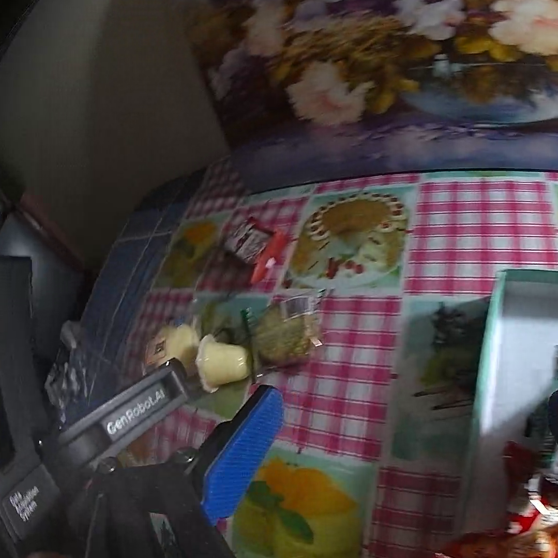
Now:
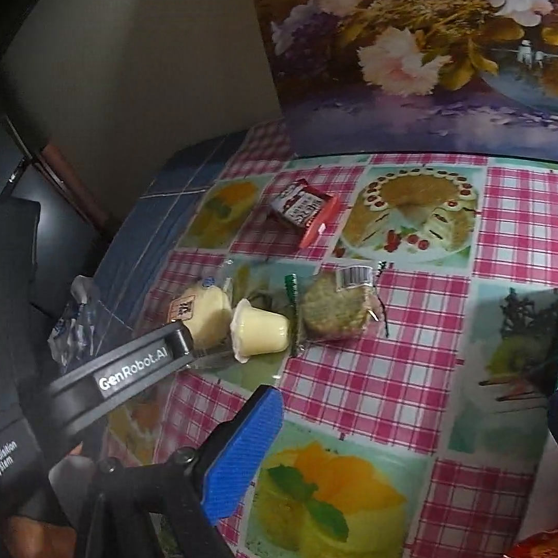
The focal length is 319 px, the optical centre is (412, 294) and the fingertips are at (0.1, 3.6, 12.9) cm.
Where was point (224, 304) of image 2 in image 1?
[193, 341]
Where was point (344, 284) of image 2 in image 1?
[288, 314]
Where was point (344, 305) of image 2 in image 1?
[290, 334]
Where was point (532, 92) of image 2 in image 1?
[454, 104]
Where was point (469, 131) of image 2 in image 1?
[399, 151]
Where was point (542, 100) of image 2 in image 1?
[465, 110]
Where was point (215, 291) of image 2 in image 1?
[185, 329]
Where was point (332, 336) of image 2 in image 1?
[283, 362]
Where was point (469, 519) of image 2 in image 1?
[415, 521]
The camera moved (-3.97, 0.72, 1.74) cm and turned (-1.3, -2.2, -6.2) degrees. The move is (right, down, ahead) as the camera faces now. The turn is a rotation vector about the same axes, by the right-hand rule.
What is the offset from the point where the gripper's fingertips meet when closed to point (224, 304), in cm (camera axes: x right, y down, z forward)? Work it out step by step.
In image 1: (193, 341)
Lens distortion: too large to triangulate
Estimated depth ≈ 23.5 cm
Right of the camera ≈ -15.8 cm
Down from the camera ≈ 0.8 cm
From the fingertips = (right, down, depth) - fingertips = (-15.8, 0.8, 23.5) - (0.1, 3.6, 12.9) = (-15.9, -2.8, 10.6) cm
Is that point where the fingertips would close? no
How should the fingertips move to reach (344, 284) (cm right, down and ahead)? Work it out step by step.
In image 1: (288, 314)
Lens distortion: too large to triangulate
Estimated depth ≈ 21.7 cm
Right of the camera = (x - centre x) · depth / focal length = (344 - 412) · 21.7 / 319 = -4.6 cm
Down from the camera = (y - centre y) · depth / focal length = (284 - 294) · 21.7 / 319 = -0.7 cm
From the fingertips = (right, down, depth) - fingertips = (-4.6, -0.7, 21.7) - (0.1, 3.6, 12.9) = (-4.7, -4.3, 8.8) cm
Is that point where the fingertips would close? no
